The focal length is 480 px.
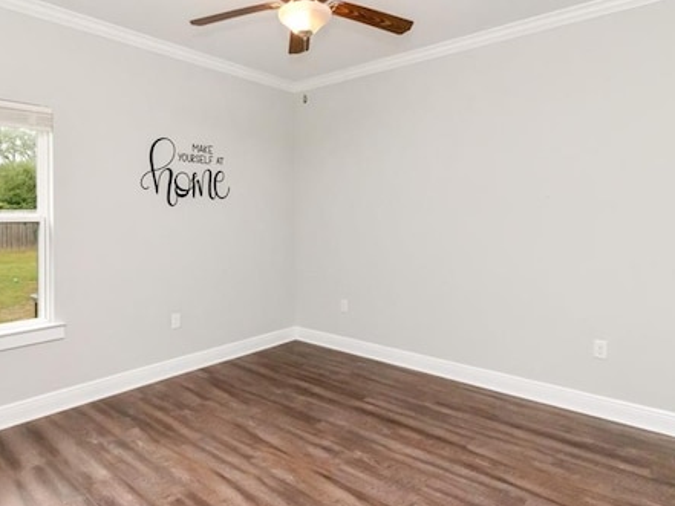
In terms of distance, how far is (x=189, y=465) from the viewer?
8.42ft

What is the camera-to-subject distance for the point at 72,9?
298 cm

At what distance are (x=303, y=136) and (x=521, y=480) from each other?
353cm

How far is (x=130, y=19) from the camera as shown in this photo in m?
3.14

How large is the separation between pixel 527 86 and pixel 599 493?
257 cm

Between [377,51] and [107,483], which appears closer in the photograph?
[107,483]

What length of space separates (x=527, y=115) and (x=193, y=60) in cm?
268

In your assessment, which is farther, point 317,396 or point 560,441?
point 317,396

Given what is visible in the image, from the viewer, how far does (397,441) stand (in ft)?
9.58

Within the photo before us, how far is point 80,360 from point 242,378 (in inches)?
48.1

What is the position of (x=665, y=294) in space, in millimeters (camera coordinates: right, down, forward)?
(1974, 242, 3053)

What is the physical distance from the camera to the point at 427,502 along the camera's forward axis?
2.33m

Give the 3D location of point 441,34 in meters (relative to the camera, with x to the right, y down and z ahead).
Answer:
(0.78, -1.66, 3.58)

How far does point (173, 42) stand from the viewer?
3596 mm

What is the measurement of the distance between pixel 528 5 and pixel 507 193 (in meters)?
1.27

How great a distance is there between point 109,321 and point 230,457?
1490 millimetres

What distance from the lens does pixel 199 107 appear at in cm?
396

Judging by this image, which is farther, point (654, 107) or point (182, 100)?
point (182, 100)

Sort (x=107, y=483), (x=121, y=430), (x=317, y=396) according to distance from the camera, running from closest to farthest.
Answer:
(x=107, y=483) < (x=121, y=430) < (x=317, y=396)

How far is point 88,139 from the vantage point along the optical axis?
322cm

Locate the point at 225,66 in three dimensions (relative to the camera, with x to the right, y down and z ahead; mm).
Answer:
(-1005, -1672, 4108)

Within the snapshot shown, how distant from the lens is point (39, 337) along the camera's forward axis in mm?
3046

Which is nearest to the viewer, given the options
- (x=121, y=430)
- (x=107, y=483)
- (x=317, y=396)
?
(x=107, y=483)
